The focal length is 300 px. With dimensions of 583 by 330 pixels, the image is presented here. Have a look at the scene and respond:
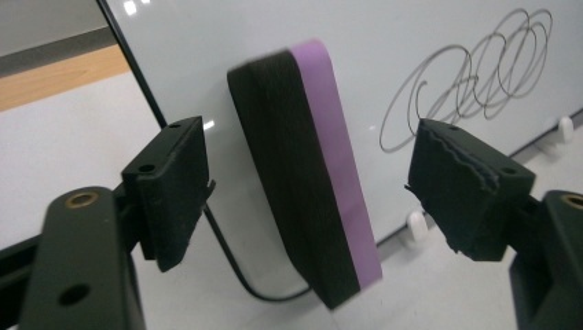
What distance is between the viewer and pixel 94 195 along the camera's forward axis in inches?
2.86

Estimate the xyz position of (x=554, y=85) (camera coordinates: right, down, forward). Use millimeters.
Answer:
(213, -64, 240)

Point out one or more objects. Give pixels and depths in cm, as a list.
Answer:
- purple-and-black eraser (310,179): 11.7 cm

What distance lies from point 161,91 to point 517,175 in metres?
0.129

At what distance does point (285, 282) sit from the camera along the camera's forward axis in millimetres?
170

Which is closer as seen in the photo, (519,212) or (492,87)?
(519,212)

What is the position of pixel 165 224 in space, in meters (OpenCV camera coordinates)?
(-0.033, 0.016, 0.078)

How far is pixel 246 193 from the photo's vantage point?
0.153 meters

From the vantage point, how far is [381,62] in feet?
0.559

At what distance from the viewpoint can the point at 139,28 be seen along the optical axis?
12.0 cm

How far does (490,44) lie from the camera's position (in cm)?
20.3

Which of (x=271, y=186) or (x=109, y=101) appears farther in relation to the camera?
(x=109, y=101)

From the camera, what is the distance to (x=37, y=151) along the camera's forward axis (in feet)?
0.880

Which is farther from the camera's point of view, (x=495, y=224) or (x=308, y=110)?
(x=308, y=110)

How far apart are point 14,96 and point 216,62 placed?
0.324m

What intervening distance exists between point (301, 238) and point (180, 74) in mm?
88

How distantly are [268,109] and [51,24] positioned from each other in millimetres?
645

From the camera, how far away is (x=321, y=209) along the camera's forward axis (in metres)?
0.120
